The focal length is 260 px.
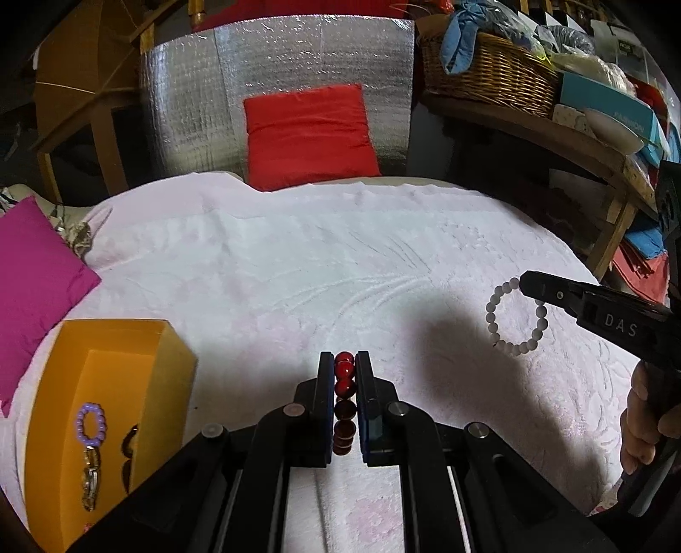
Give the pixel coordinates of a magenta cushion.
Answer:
(34, 289)

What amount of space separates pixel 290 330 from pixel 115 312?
289mm

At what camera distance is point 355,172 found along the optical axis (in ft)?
2.396

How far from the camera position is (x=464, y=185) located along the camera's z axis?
3.270ft

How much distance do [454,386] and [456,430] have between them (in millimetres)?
158

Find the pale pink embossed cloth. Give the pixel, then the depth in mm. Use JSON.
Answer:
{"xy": [298, 264], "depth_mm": 347}

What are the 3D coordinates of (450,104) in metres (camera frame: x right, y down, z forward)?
(0.357, -0.605, 0.623)

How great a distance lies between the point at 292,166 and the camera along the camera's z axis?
0.688 m

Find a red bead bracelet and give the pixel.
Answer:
(344, 385)

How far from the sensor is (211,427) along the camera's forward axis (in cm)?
6.7

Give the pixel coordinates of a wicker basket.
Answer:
[490, 72]

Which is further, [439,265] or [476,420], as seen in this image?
[439,265]

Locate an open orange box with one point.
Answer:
(107, 409)

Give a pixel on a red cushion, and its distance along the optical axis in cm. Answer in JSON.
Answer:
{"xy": [307, 136], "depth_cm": 69.3}

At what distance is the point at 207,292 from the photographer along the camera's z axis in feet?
1.033

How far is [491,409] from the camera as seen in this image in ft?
0.625

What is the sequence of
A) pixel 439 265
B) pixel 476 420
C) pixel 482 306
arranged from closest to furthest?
pixel 476 420, pixel 482 306, pixel 439 265

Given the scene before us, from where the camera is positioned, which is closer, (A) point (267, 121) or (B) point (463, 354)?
(B) point (463, 354)

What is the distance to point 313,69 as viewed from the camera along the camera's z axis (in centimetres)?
66.0

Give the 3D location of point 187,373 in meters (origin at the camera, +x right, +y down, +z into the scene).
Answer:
(-0.144, 0.077, 0.210)

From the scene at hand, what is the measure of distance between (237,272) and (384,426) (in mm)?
314

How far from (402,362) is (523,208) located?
867 mm

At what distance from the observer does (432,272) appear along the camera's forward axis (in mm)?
329
